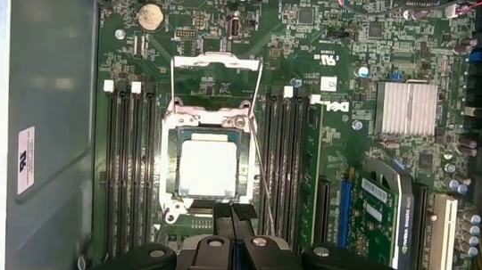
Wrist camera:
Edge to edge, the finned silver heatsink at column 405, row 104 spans 48 mm.
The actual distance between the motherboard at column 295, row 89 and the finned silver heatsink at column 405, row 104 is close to 93 mm.
